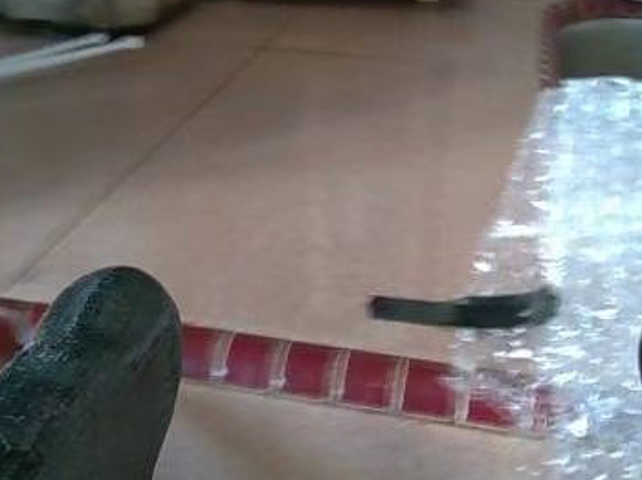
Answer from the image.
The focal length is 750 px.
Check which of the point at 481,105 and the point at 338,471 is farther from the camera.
point at 481,105

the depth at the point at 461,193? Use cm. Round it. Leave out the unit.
33

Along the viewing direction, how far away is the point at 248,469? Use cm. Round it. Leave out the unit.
26

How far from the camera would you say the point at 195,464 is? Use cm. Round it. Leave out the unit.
26

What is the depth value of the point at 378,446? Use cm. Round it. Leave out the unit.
23

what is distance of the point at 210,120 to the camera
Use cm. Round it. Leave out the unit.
40

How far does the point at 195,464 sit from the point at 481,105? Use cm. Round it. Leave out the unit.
25

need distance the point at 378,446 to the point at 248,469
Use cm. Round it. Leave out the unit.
5

